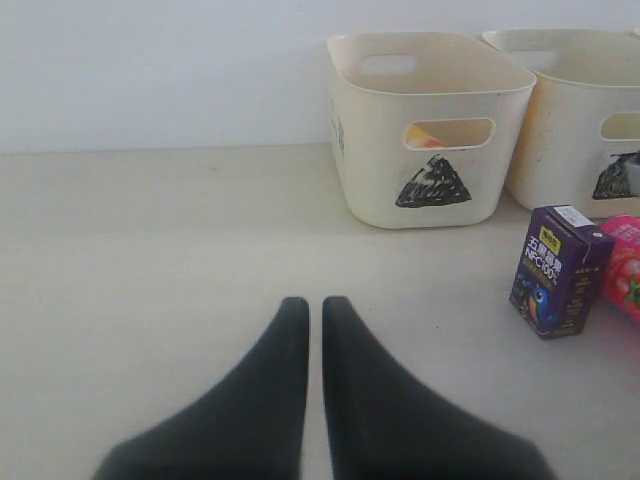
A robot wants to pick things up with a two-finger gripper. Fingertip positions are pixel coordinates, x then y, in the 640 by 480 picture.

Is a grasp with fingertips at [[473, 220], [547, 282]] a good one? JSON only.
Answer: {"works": false, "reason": "misses"}

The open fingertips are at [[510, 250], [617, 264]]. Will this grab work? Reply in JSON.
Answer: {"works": true}

